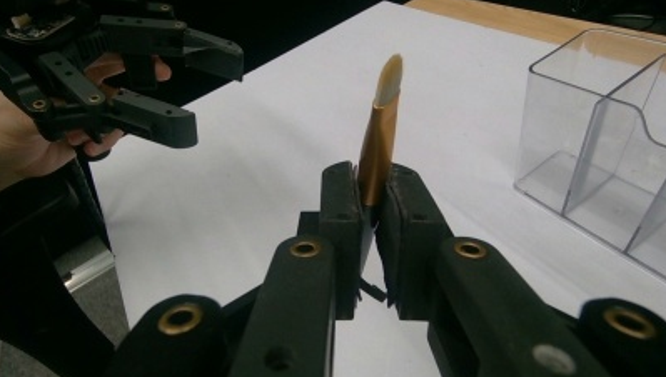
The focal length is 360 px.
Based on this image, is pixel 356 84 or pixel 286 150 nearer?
pixel 286 150

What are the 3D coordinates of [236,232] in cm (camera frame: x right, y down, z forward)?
(-8.3, 3.8, 31.3)

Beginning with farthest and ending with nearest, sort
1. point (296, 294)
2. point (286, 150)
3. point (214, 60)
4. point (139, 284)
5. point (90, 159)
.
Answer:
point (286, 150) > point (139, 284) > point (90, 159) > point (214, 60) > point (296, 294)

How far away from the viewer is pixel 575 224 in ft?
0.80

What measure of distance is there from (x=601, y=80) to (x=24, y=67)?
33.7 centimetres

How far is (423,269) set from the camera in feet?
0.27

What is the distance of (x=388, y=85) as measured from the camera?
8.9cm

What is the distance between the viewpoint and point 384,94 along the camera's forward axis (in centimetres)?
8.8

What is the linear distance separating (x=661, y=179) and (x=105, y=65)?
330mm

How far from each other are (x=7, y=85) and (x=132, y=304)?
0.594 ft

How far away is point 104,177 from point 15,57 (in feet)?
0.85

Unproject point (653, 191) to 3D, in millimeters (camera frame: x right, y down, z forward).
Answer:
(164, 1, 182)

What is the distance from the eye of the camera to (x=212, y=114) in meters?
0.46

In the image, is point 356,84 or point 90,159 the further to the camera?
point 356,84

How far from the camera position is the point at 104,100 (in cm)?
17.6

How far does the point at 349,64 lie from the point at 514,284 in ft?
1.47

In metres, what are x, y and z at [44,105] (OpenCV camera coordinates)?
(-0.133, -0.038, 0.167)

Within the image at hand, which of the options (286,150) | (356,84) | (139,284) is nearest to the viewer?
(139,284)

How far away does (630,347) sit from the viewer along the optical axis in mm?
52

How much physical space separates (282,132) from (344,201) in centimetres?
32.5

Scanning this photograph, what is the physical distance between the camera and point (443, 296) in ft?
0.24

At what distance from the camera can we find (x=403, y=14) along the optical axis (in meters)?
0.53

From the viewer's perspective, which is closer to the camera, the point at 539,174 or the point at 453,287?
the point at 453,287
